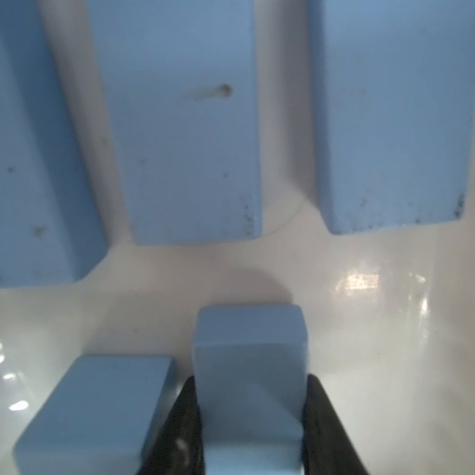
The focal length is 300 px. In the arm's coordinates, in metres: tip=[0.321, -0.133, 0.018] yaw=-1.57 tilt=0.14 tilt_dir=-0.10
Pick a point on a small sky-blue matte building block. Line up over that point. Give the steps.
Small sky-blue matte building block: at (248, 341)
Going straight down, the gripper lands at: (254, 388)
Error right in the picture: about -0.002 m
Error up in the picture: about 0.028 m
Picture right, in the arm's axes = (cos(yaw), sin(yaw)) = (cos(-1.57), sin(-1.57)) = (0.001, -1.000)
Picture up, in the arm's axes = (-sin(yaw), cos(yaw)) = (1.000, 0.001)
Move = error right * picture right + error up * picture up = -0.002 * (0.001, -1.000) + 0.028 * (1.000, 0.001) = (0.028, 0.002) m
Goal = tip + move = (0.321, -0.133) + (0.028, 0.002) = (0.349, -0.131) m
Length of the move = sqrt(0.028^2 + 0.002^2) = 0.028 m
Already lined up (within 0.02 m)? 0.028 >= 0.02, so no
